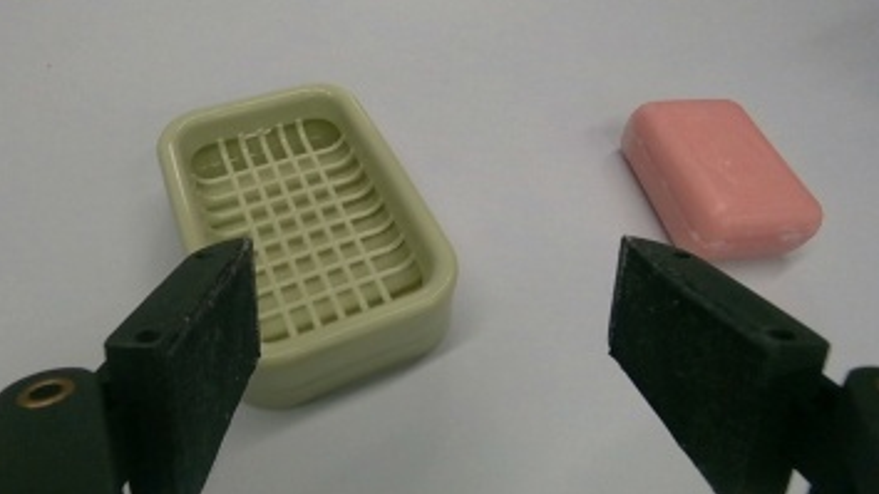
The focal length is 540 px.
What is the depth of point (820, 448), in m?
0.07
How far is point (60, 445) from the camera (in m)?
0.06
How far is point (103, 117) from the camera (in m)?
0.27
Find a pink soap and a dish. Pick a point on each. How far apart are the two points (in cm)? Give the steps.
Pink soap: at (718, 175), depth ≈ 22.1 cm
Dish: at (306, 234), depth ≈ 20.7 cm
Difference across the image ≈ 17.0 cm
Depth difference = 22.1 − 20.7 = 1.4 cm
Total distance = √(difference across the image² + depth difference²) = √(17.0² + 1.4²) = 17.1 cm
